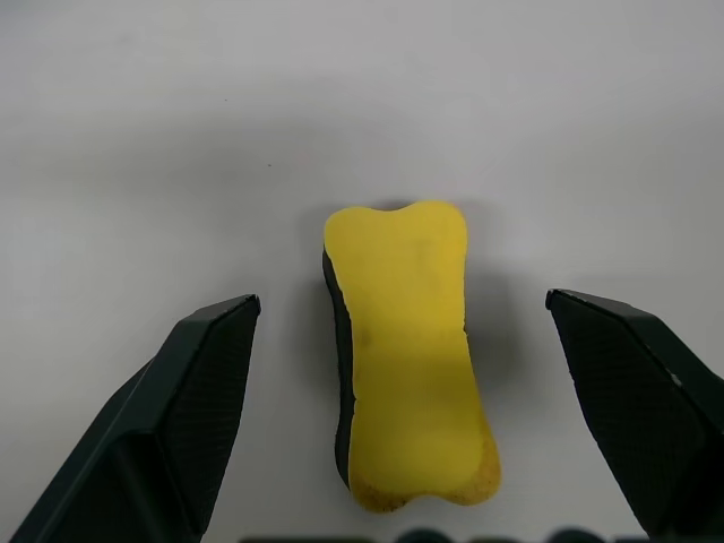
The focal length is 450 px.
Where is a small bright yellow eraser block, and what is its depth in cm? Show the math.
Location: (421, 440)
Opposite edges: (397, 210), (421, 494)
Apparent size = sqrt((421 - 397)^2 + (494 - 210)^2) = 285 px
True size ≈ 6.7 cm
Depth = focal length * true size / apparent size = 450 * 6.7 / 285 = 10.6 cm
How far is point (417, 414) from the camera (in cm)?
9.9
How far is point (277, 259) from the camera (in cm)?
13.3
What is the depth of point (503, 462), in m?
0.112
